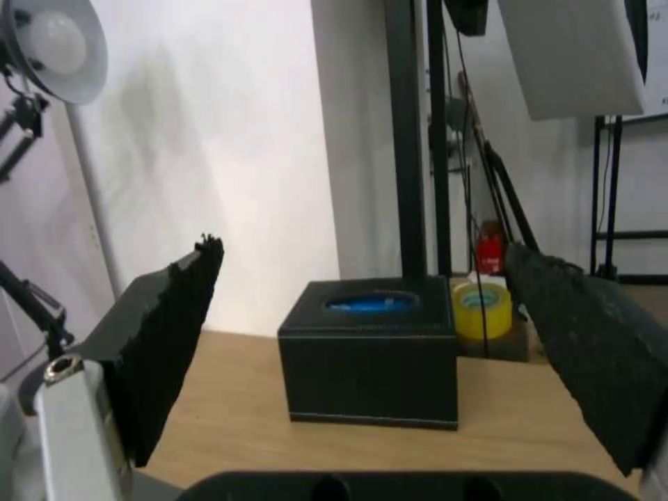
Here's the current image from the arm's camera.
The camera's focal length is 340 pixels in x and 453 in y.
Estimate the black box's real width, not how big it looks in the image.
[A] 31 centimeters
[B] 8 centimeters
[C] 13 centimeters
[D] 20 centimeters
D
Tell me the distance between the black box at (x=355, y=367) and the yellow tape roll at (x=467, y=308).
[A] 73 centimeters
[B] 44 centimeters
B
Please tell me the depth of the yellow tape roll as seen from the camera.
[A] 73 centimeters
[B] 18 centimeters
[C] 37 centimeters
A
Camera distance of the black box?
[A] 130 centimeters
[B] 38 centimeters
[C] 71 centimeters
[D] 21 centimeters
B
